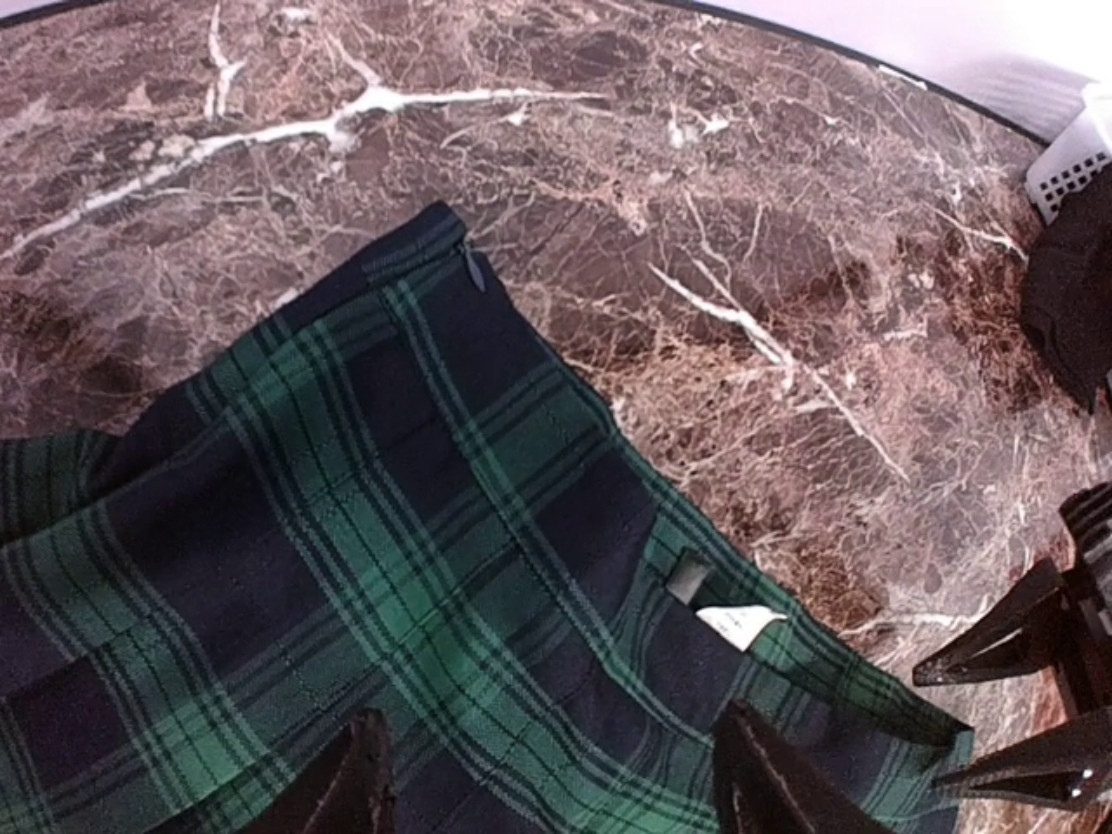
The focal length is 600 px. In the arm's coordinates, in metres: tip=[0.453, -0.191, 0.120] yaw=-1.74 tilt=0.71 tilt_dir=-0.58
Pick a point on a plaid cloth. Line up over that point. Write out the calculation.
Plaid cloth: pixel (388, 513)
Where the gripper would land: (462, 655)
Gap right in the image ≈ -0.022 m
Gap up in the image ≈ 0.044 m
Image right, in the arm's axes = (cos(yaw), sin(yaw)) = (cos(-1.74), sin(-1.74)) = (-0.168, -0.986)
Image up, in the arm's axes = (-sin(yaw), cos(yaw)) = (0.986, -0.168)
Move = gap right × image right + gap up × image up = -0.022 × (-0.168, -0.986) + 0.044 × (0.986, -0.168) = (0.047, 0.014) m
Target = tip + move = (0.453, -0.191) + (0.047, 0.014) = (0.500, -0.177) m
Distance to move = √(0.047² + 0.014²) = 0.049 m
Lined up to begin with (within 0.02 m)? 0.049 ≥ 0.02, so no
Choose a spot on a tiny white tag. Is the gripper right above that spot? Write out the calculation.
Tiny white tag: pixel (739, 624)
Where the gripper would land: (462, 655)
Gap right in the image ≈ 0.107 m
Gap up in the image ≈ 0.002 m
Image right, in the arm's axes = (cos(yaw), sin(yaw)) = (cos(-1.74), sin(-1.74)) = (-0.168, -0.986)
Image up, in the arm's axes = (-sin(yaw), cos(yaw)) = (0.986, -0.168)
Move = gap right × image right + gap up × image up = 0.107 × (-0.168, -0.986) + 0.002 × (0.986, -0.168) = (-0.016, -0.106) m
Target = tip + move = (0.453, -0.191) + (-0.016, -0.106) = (0.437, -0.297) m
Distance to move = √((-0.016)² + (-0.106)²) = 0.107 m
Lined up (within 0.02 m)? 0.107 ≥ 0.02, so no
